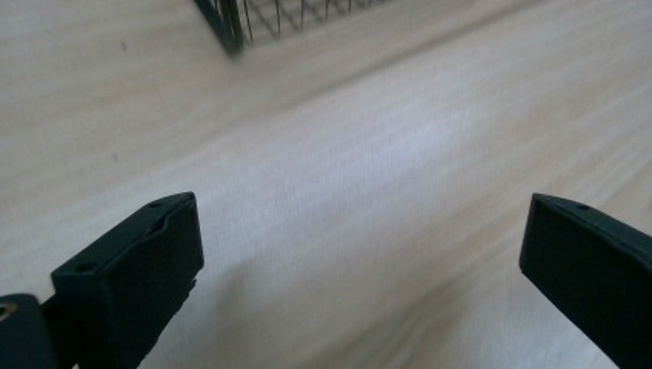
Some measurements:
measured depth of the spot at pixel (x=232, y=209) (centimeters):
12.0
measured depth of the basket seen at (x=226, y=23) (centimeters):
14.2
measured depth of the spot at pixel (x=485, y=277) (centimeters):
11.3
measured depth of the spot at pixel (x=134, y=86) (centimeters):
14.2
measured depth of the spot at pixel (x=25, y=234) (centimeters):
11.2
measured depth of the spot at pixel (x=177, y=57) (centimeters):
15.0
